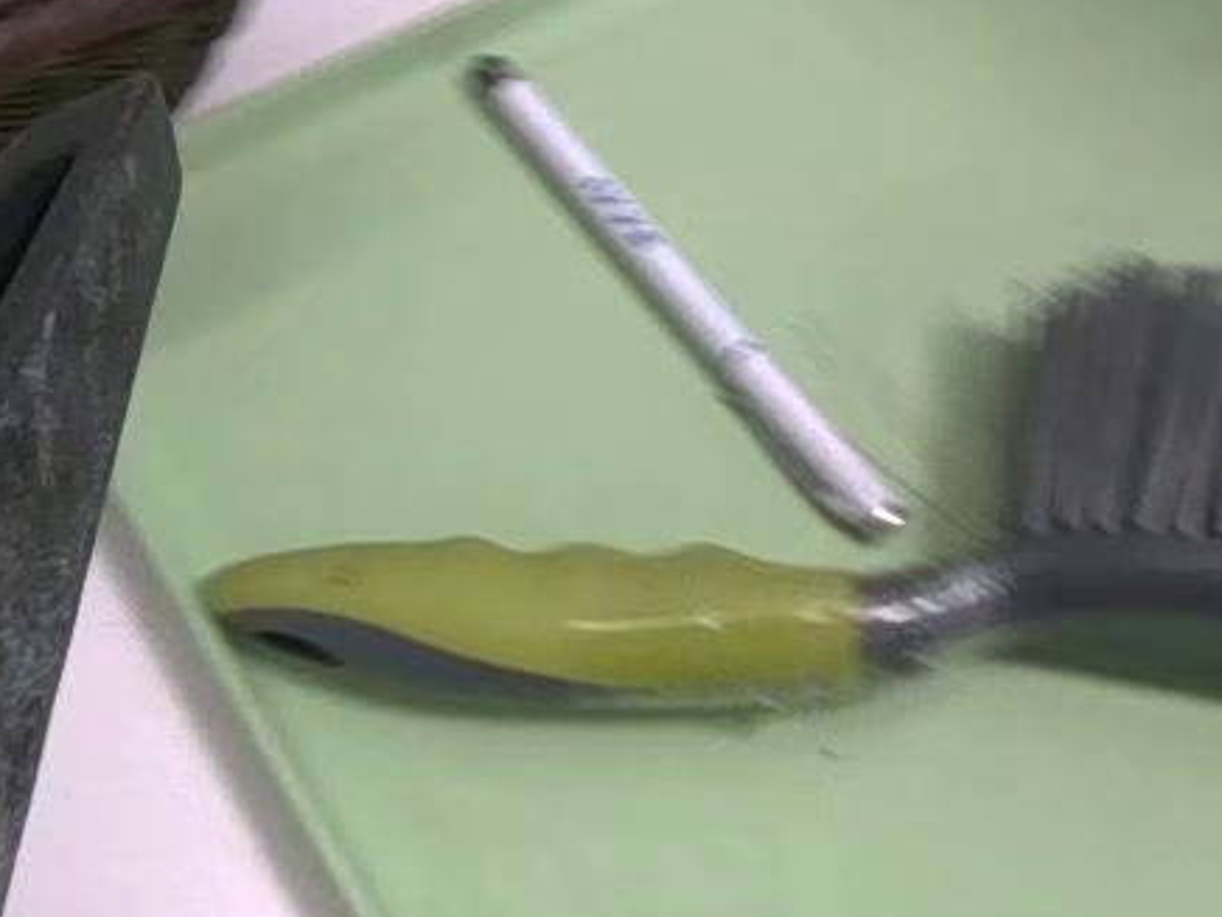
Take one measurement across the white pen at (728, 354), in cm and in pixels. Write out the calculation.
Physical span: about 13.8 cm
Endpoints: (473, 68), (885, 530)
Span in pixels = sqrt((885 - 473)^2 + (530 - 68)^2) = 619 px
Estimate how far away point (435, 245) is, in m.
0.39
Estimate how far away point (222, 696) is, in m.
0.33
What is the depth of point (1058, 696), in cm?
34.8
